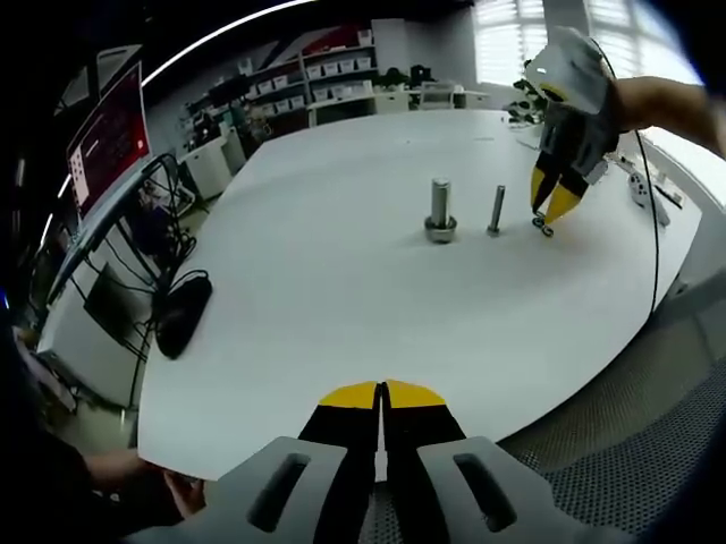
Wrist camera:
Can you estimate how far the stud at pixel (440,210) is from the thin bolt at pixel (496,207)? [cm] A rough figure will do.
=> 6
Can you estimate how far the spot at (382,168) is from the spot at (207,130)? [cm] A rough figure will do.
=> 492
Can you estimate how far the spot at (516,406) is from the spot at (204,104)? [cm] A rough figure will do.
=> 554
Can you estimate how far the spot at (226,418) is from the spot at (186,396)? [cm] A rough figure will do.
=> 6
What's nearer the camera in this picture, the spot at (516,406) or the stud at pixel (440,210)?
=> spot at (516,406)
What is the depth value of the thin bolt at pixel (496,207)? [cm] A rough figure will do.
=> 23
